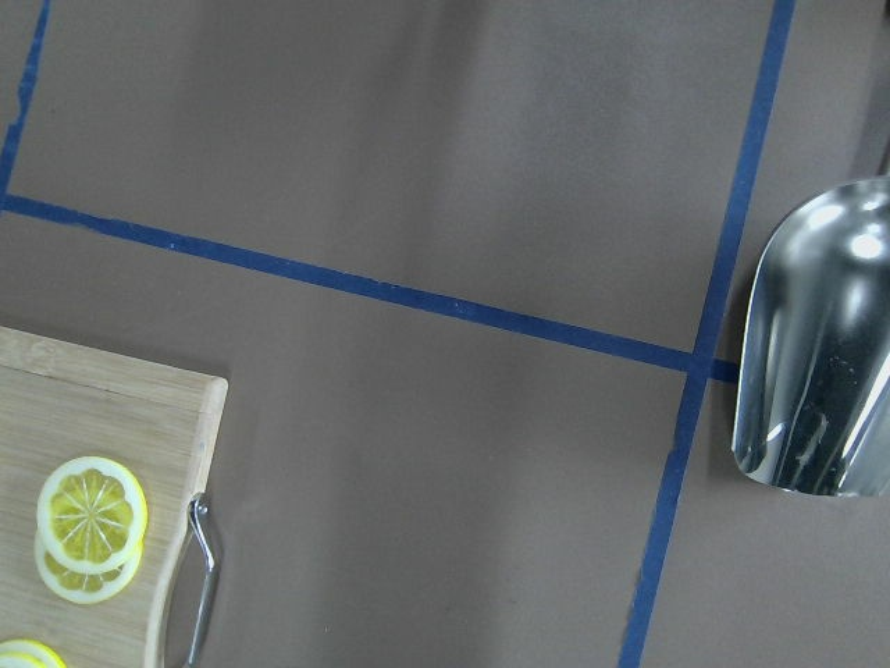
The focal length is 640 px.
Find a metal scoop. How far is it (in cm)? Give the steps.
Pixel: (811, 432)
Endpoints: (810, 201), (810, 493)
Size in pixels = 493 - 201 = 292 px
Physical size: about 13.3 cm
Distance from the camera = focal length * physical size / size in pixels = 640 * 13.3 / 292 = 29.2 cm
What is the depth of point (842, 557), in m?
0.31
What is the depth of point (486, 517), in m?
0.33
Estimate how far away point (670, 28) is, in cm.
33.1
